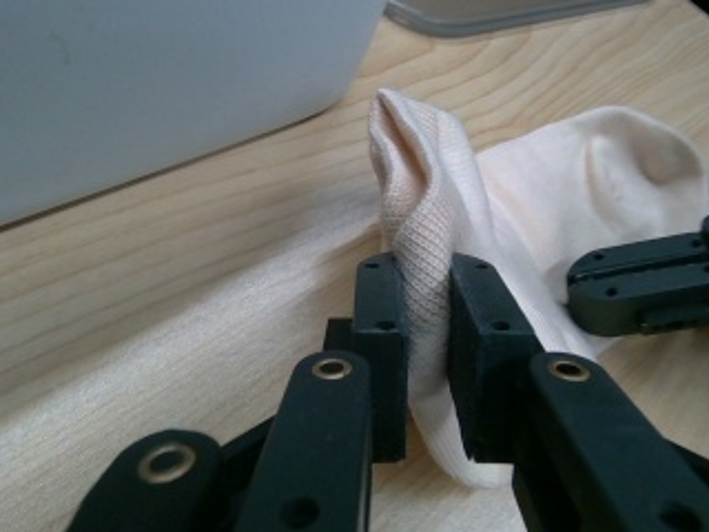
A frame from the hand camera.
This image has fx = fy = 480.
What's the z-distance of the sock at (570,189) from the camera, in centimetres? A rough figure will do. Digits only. 19
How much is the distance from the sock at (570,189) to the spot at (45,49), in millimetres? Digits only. 177
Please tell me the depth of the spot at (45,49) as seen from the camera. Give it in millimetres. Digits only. 89
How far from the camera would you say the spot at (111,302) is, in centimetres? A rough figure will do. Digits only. 12
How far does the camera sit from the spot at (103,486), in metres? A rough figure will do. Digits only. 0.05
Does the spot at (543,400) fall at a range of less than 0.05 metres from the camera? no
